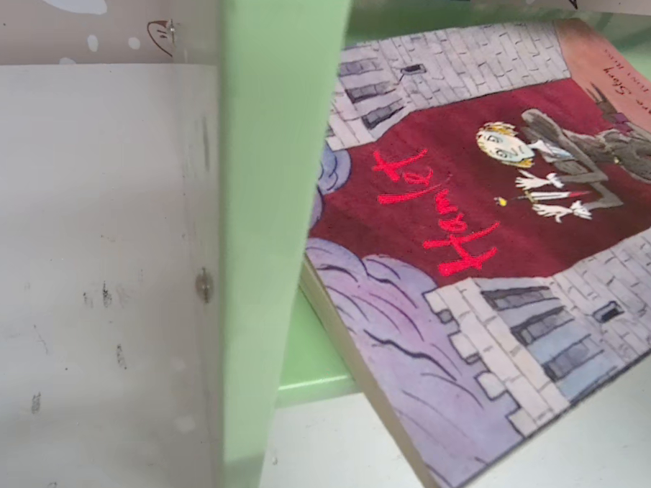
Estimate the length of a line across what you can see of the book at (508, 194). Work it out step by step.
Actual size ≈ 13.3 cm
Opposite edges: (395, 37), (631, 365)
Size in the image = √((631 - 395)² + (365 - 37)²) = 404 px
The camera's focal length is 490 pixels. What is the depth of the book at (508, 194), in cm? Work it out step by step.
Depth = focal length · actual size / size in the image = 490 · 13.3 / 404 = 16.1 cm
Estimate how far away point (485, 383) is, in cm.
11.4
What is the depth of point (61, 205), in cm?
29.4
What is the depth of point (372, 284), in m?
0.12
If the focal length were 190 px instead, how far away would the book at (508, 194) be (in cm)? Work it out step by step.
Depth = focal length · actual size / size in the image = 190 · 13.3 / 404 = 6.3 cm
